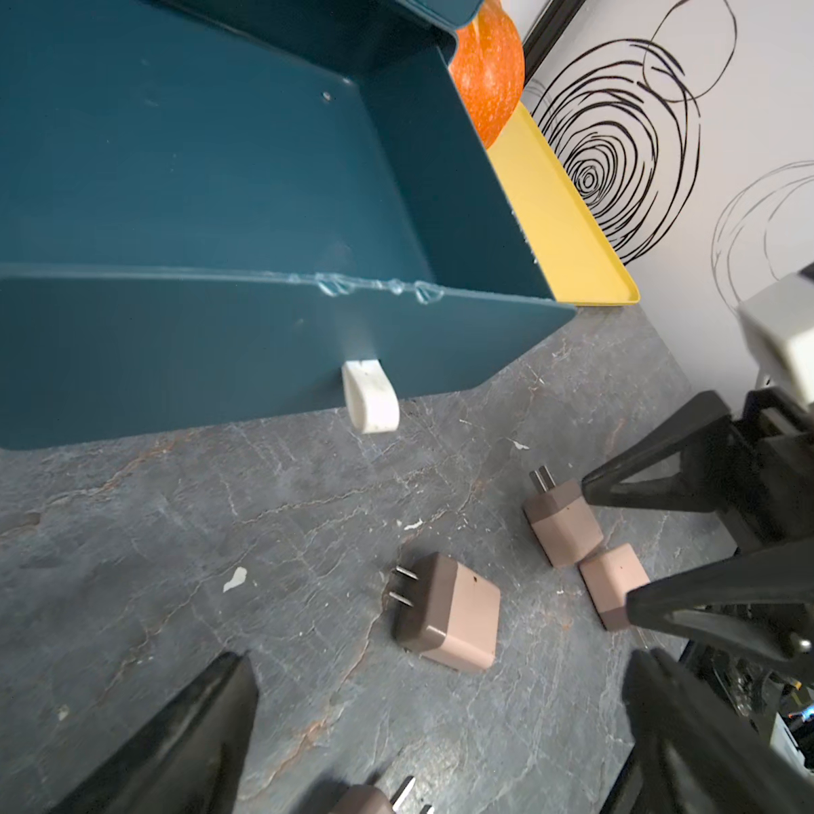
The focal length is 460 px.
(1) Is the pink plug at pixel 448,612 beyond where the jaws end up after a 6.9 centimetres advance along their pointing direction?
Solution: yep
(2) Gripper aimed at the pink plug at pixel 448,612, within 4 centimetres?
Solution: nope
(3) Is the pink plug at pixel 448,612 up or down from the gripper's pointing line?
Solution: down
